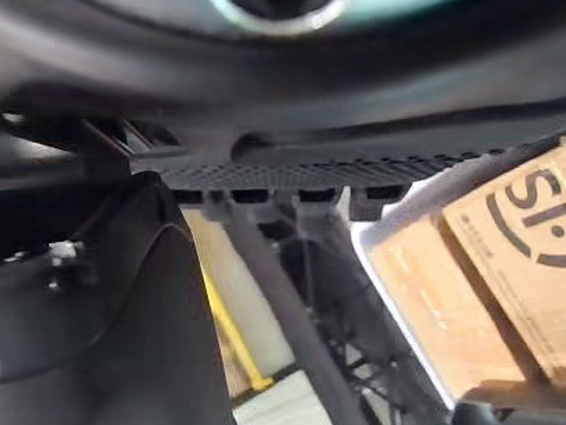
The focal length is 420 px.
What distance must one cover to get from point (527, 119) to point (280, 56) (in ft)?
0.118

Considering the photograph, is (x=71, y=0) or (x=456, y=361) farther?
(x=456, y=361)

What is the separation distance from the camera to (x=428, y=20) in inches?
1.95

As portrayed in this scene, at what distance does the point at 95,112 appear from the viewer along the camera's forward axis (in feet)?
0.182

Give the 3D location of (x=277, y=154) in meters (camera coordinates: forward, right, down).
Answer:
(0.073, -0.001, -0.010)

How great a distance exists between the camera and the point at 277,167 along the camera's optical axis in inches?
3.17

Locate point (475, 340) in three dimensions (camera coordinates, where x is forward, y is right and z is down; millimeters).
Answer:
(470, 209, 141)

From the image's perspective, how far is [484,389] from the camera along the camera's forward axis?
0.473m

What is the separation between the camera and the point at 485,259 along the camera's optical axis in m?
0.409

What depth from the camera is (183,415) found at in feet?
0.200

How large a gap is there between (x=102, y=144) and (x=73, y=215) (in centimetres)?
1.1

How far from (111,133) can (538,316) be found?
0.422 metres

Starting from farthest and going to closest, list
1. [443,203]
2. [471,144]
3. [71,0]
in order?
1. [443,203]
2. [471,144]
3. [71,0]

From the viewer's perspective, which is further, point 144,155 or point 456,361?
point 456,361

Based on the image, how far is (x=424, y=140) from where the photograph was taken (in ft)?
0.223

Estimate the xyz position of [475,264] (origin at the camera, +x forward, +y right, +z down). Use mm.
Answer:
(420, 183, 52)

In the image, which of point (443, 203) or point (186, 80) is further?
point (443, 203)

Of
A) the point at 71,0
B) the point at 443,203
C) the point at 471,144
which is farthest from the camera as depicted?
the point at 443,203

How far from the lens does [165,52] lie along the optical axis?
0.157 feet

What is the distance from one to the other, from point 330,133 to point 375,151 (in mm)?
10

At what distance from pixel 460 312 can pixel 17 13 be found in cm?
50.1

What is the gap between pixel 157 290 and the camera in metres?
0.059
